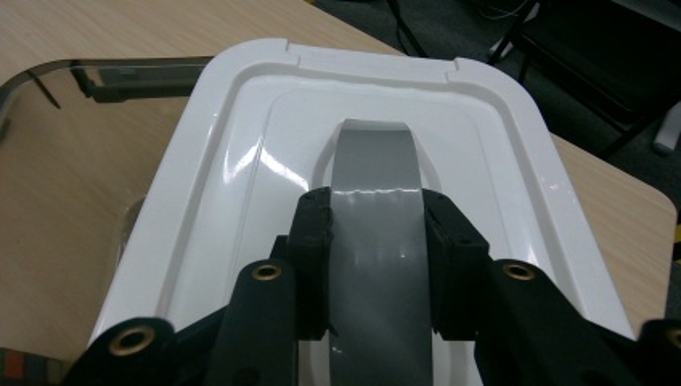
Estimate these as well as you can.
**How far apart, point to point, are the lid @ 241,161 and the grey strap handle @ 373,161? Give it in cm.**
9.6

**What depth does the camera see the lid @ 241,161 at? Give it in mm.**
178

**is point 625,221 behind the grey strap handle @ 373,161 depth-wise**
Yes.

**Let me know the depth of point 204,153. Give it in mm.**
168

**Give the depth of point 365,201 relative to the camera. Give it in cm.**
9.2

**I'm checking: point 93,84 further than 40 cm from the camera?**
No.

